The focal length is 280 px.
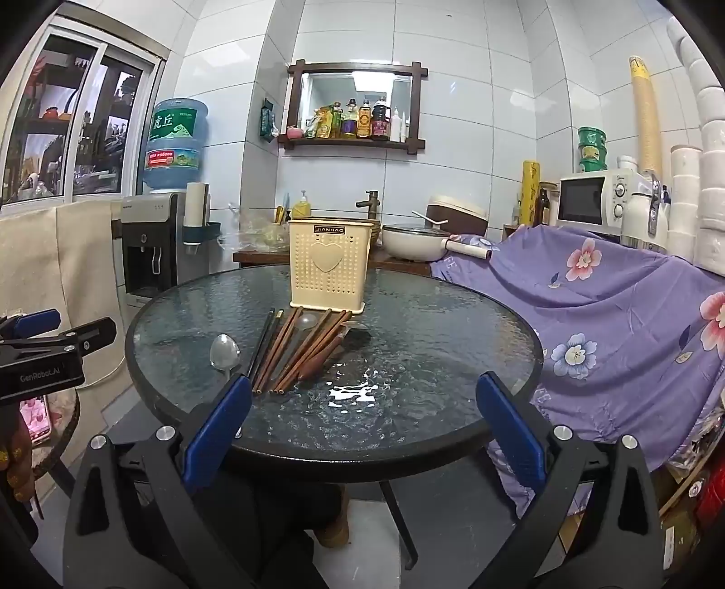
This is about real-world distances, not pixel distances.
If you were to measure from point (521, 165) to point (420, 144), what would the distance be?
61.8 cm

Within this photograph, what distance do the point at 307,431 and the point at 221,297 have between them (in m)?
0.41

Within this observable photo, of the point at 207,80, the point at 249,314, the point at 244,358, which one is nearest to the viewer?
the point at 244,358

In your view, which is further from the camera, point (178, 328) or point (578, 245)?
point (578, 245)

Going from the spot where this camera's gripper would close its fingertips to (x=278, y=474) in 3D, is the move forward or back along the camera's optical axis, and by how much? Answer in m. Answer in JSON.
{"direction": "forward", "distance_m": 0.047}

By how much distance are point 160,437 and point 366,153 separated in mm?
1512

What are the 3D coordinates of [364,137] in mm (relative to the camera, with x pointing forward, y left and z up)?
(1256, -12, 785)

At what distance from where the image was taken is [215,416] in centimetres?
7.8

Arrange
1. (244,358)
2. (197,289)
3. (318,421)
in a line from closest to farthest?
(318,421) < (244,358) < (197,289)

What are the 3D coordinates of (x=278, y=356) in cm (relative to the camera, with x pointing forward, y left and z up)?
(32.0, 10.0, -7.7)

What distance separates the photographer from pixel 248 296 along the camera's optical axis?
1.793ft

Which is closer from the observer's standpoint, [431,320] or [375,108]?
[431,320]

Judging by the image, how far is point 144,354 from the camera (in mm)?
279

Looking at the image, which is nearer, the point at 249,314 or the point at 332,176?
the point at 249,314

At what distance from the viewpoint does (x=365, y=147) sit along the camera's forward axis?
1343 mm

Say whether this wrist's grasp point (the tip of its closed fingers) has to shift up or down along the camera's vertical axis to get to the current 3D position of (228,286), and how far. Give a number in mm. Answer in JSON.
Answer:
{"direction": "up", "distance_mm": 51}

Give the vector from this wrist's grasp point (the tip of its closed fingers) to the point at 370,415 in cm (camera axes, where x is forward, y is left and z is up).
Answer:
(11.1, -0.7, -7.7)

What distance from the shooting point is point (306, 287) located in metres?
0.49

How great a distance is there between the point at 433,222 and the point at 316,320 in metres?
0.83

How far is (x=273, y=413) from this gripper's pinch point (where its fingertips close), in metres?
0.15

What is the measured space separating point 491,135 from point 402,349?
4.834ft

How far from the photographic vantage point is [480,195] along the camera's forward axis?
1.37 m

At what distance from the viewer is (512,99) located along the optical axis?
118.1 centimetres

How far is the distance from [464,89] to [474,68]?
19.5 centimetres

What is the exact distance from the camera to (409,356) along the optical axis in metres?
0.35

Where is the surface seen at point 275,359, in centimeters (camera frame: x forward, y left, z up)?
(31.1, 10.2, -7.8)

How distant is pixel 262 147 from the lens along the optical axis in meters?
1.16
